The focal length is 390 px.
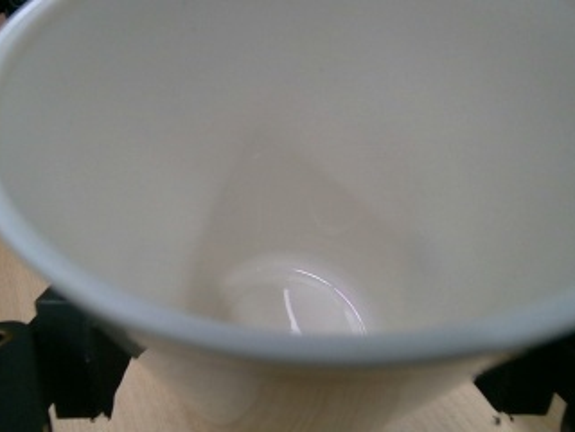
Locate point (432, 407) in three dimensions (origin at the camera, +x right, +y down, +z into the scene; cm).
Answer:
(6.5, 8.7, 18.4)

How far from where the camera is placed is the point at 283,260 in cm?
17.2

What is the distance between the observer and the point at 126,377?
0.587 ft

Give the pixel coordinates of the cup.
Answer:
[291, 225]

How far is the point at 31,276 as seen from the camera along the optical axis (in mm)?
206

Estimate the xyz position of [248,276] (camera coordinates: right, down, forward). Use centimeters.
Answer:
(-1.7, 2.6, 16.9)

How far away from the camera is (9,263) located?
21.0cm

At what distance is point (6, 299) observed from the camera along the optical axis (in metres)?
0.197

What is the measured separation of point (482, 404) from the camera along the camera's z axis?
0.187 metres

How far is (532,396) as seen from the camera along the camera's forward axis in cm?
7.5

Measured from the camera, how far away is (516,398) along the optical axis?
7.5cm

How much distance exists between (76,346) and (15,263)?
19.1 centimetres
